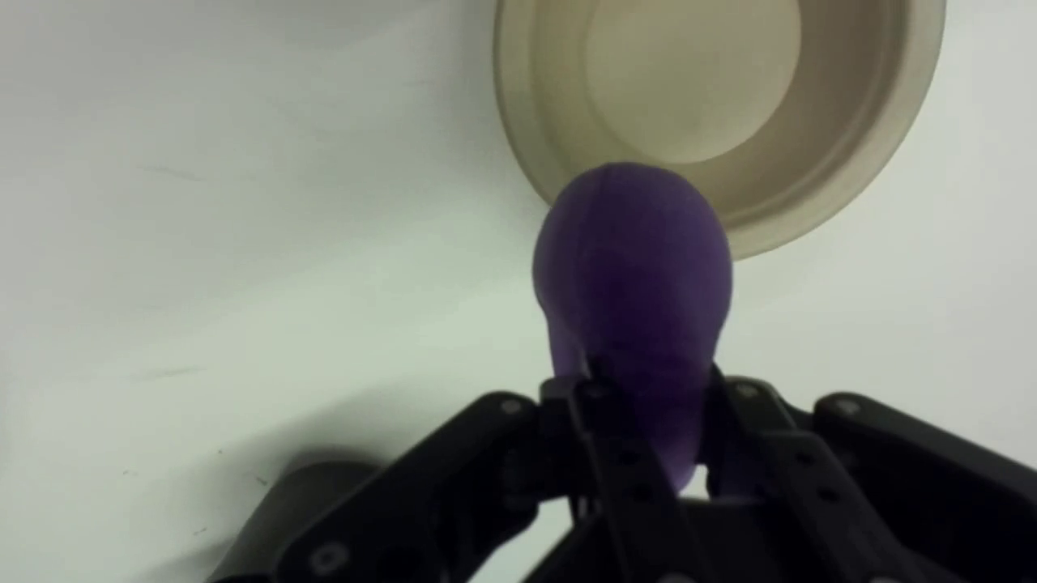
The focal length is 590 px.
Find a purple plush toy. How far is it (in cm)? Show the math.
Position in the image: (632, 260)
Endpoints: (538, 300), (717, 339)
Span in pixels = sqrt((717 - 538)**2 + (339 - 300)**2) = 183 px
Actual span ~ 4.6 cm
Distance from the camera = focal length * actual span / span in pixels = 590 * 4.6 / 183 = 14.8 cm
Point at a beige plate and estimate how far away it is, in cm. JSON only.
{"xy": [754, 94], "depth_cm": 25.1}
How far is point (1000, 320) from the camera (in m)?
0.293
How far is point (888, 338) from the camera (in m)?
0.298
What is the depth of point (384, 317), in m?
0.296
